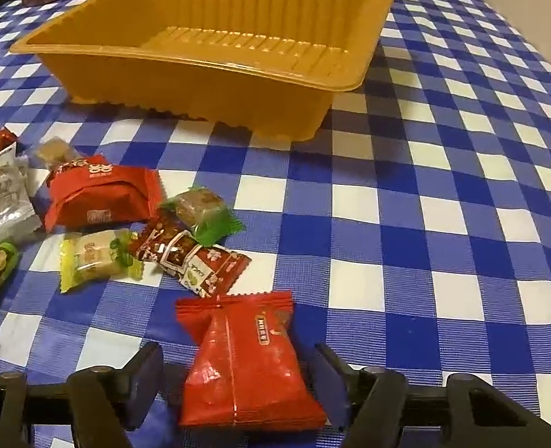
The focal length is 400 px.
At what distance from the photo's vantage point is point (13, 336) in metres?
0.167

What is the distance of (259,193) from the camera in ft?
0.773

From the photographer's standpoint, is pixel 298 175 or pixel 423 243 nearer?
pixel 423 243

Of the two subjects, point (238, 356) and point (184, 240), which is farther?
point (184, 240)

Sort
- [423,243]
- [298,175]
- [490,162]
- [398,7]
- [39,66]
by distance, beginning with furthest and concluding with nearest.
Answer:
[398,7] > [39,66] > [490,162] > [298,175] > [423,243]

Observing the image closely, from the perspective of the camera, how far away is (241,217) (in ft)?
0.732

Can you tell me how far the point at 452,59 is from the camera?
380 mm

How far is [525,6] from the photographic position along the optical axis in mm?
460

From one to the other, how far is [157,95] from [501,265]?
0.250 m

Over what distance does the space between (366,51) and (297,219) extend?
112mm

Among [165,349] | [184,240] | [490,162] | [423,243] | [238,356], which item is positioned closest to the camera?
[238,356]

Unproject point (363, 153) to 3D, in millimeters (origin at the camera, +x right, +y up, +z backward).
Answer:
(59, 47, -265)

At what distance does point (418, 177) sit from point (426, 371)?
130 millimetres

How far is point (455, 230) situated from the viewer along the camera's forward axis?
223 millimetres

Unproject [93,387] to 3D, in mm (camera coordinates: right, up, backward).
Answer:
(-40, -36, -79)

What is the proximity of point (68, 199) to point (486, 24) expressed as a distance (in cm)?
57.5

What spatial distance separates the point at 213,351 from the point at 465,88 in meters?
0.337

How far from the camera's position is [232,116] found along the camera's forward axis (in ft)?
0.887

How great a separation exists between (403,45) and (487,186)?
21.4cm

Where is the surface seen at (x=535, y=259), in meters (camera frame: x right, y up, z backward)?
(0.159, -0.018, -0.211)

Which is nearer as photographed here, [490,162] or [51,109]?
[490,162]

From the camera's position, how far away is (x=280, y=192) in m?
0.237

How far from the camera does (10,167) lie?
22.6 centimetres
